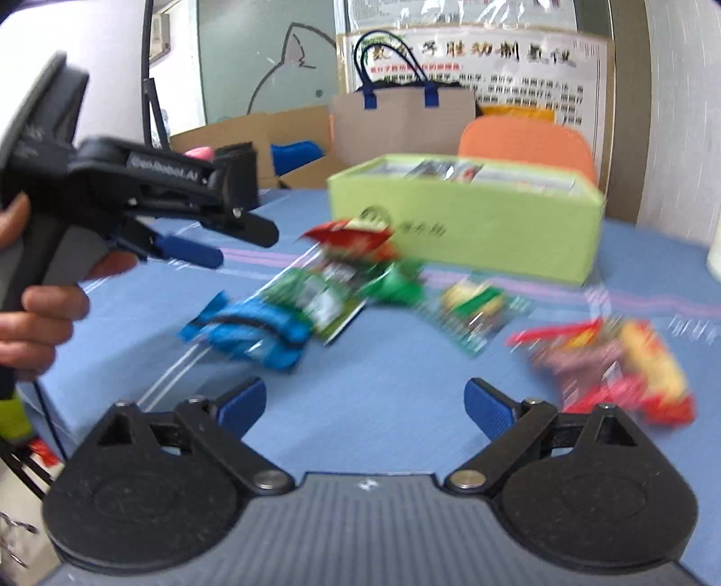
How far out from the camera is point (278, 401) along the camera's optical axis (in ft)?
0.675

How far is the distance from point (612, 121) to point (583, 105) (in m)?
0.112

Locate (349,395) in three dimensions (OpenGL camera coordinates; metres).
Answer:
(-0.014, -0.060, -0.208)

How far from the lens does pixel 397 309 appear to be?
0.931ft

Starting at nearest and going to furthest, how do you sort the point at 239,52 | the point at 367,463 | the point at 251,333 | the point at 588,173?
the point at 367,463 < the point at 251,333 < the point at 588,173 < the point at 239,52

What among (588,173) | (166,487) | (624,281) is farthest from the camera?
(588,173)

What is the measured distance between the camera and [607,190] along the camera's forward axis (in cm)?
89.6

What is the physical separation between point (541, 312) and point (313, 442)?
0.211m

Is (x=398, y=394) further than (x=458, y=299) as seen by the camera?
No

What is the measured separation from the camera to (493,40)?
2.593ft

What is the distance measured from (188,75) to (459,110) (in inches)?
59.80

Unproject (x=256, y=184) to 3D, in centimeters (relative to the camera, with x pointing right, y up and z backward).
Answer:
(-21.2, 21.4, -56.9)

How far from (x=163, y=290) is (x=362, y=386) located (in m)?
0.285

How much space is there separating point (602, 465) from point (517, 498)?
0.022 m

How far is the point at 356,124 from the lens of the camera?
0.897 m

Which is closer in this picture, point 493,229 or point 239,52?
point 493,229

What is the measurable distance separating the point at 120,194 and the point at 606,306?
0.377m

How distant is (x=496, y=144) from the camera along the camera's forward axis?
70.7cm

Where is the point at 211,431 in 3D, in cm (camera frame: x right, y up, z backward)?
(-3.8, -3.1, -7.0)

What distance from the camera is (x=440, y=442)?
0.172 m

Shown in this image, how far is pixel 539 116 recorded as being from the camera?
871mm

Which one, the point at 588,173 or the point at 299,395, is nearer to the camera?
the point at 299,395

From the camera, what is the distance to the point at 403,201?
0.326 metres
